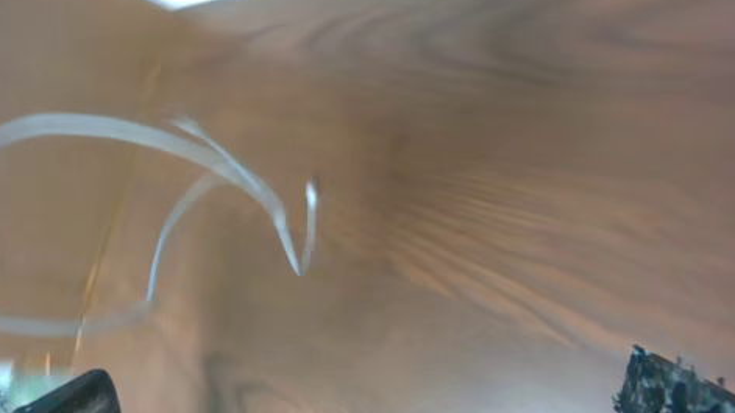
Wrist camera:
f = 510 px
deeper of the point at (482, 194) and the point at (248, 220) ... point at (248, 220)
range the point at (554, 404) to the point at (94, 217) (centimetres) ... 97.5
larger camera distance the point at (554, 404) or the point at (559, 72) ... point at (559, 72)
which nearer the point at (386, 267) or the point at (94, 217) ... point at (386, 267)
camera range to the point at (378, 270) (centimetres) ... 52.4
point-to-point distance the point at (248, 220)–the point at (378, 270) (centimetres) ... 25.7
